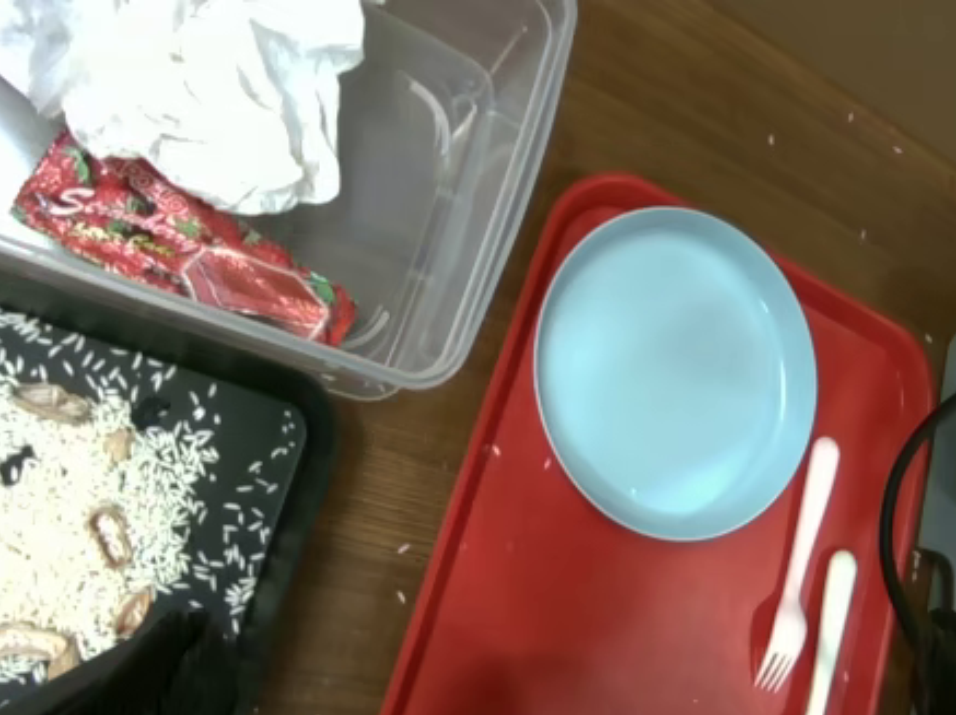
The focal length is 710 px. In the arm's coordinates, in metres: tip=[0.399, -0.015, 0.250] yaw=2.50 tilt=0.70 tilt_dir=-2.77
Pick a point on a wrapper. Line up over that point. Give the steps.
Wrapper: pixel (180, 230)
Spot straight below the gripper: (345, 528)
Offset right in the picture ≈ -0.076 m
Offset up in the picture ≈ 0.128 m
Picture right, in the arm's axes = (cos(yaw), sin(yaw)) = (cos(2.50), sin(2.50)) = (-0.801, 0.598)
Picture up, in the arm's axes = (-sin(yaw), cos(yaw)) = (-0.598, -0.801)
Move = offset right × picture right + offset up × picture up = -0.076 × (-0.801, 0.598) + 0.128 × (-0.598, -0.801) = (-0.016, -0.148) m
Goal = tip + move = (0.399, -0.015) + (-0.016, -0.148) = (0.383, -0.163) m
Distance to move = √((-0.016)² + (-0.148)²) = 0.149 m
Already lined up (within 0.02 m)? 0.149 ≥ 0.02, so no
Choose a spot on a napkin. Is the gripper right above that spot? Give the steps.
Napkin: pixel (202, 88)
Spot straight below the gripper: (345, 528)
Offset right in the picture ≈ -0.069 m
Offset up in the picture ≈ 0.178 m
Picture right, in the arm's axes = (cos(yaw), sin(yaw)) = (cos(2.50), sin(2.50)) = (-0.801, 0.598)
Picture up, in the arm's axes = (-sin(yaw), cos(yaw)) = (-0.598, -0.801)
Move = offset right × picture right + offset up × picture up = -0.069 × (-0.801, 0.598) + 0.178 × (-0.598, -0.801) = (-0.051, -0.184) m
Goal = tip + move = (0.399, -0.015) + (-0.051, -0.184) = (0.348, -0.199) m
Distance to move = √((-0.051)² + (-0.184)²) = 0.191 m
Lined up (within 0.02 m)? 0.191 ≥ 0.02, so no
